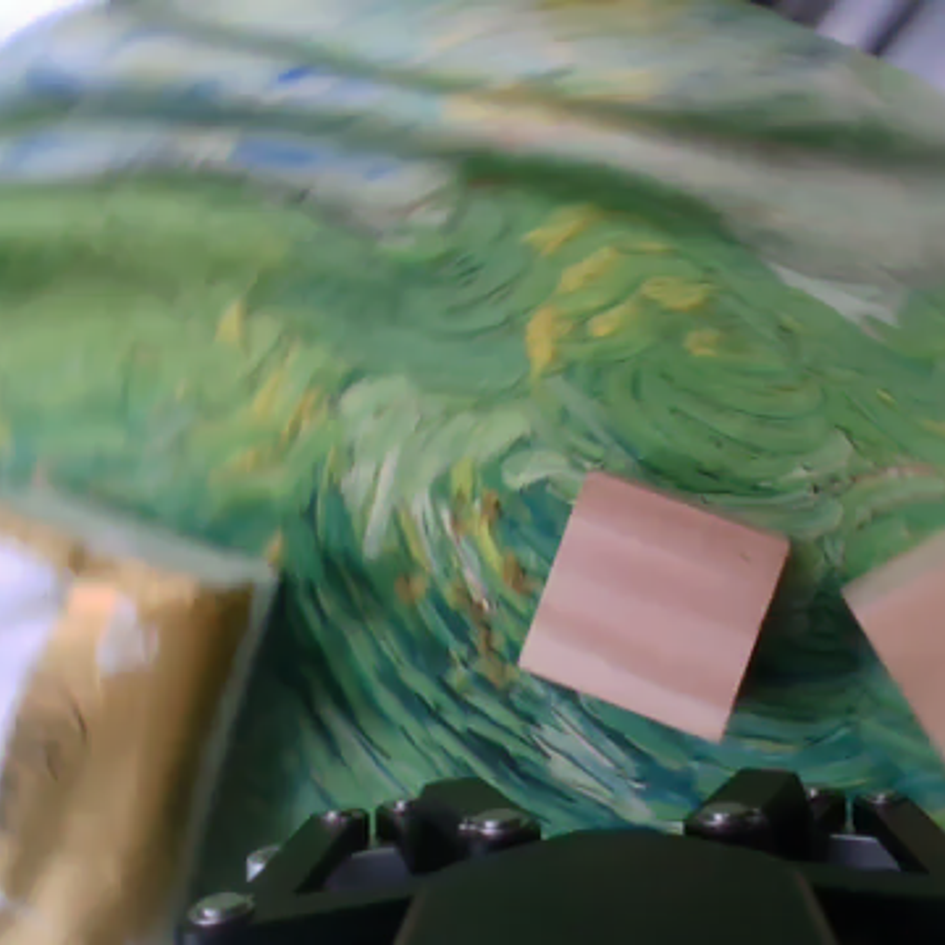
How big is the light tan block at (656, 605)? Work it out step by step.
Actual size ≈ 6.0 cm
Endpoints: (551, 568), (754, 641)
Apparent size = √((754 - 551)² + (641 - 568)²) = 216 px
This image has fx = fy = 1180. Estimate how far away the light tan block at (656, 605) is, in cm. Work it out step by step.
Distance from the camera = focal length × actual size / apparent size = 1180 × 6.0 / 216 = 32.8 cm
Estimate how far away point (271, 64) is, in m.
0.397
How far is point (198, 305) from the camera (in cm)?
40.2
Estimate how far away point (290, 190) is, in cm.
39.2
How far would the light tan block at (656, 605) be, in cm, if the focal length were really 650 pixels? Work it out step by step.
Distance from the camera = focal length × actual size / apparent size = 650 × 6.0 / 216 = 18.1 cm
